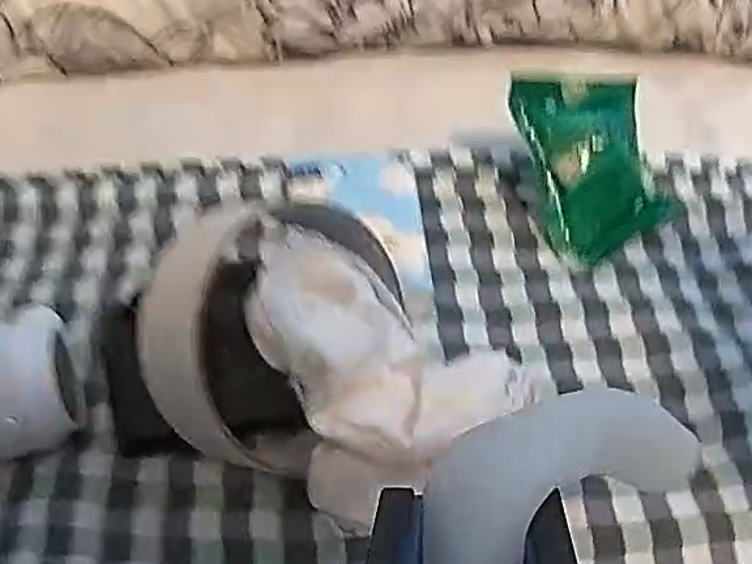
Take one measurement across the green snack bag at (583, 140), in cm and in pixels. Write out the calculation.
Actual span ≈ 7.5 cm
Opposite edges: (561, 80), (621, 244)
Apparent span = √((621 - 561)² + (244 - 80)²) = 175 px
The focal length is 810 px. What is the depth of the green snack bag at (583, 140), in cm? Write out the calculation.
Depth = focal length × actual span / apparent span = 810 × 7.5 / 175 = 34.7 cm
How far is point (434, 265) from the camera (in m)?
0.32
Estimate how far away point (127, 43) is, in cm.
39.2
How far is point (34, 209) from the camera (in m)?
0.31
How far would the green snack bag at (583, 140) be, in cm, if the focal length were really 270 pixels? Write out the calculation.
Depth = focal length × actual span / apparent span = 270 × 7.5 / 175 = 11.6 cm
